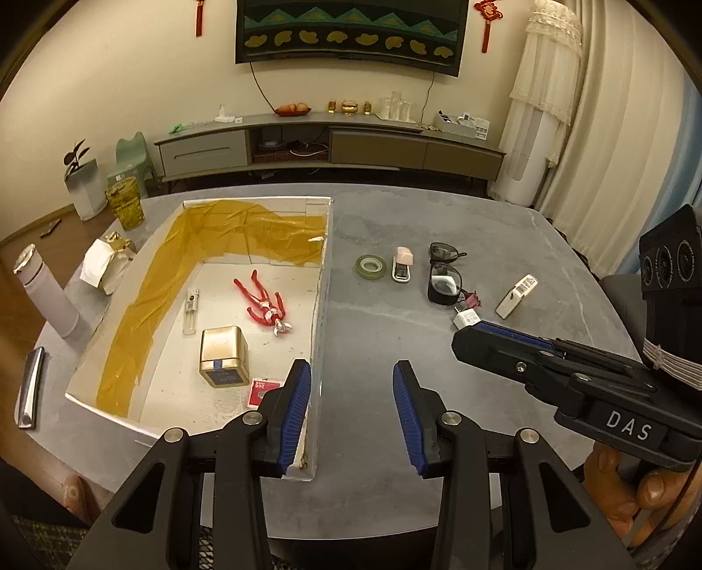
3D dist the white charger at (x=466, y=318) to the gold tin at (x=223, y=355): 12.0 in
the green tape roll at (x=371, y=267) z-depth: 16.7 in
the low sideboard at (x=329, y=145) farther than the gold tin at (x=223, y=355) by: 44.7 in
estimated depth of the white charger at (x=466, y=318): 13.5 in
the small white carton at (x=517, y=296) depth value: 13.4 in
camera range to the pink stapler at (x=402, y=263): 15.4 in
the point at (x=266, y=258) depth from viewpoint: 15.9 in
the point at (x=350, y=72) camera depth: 50.9 in
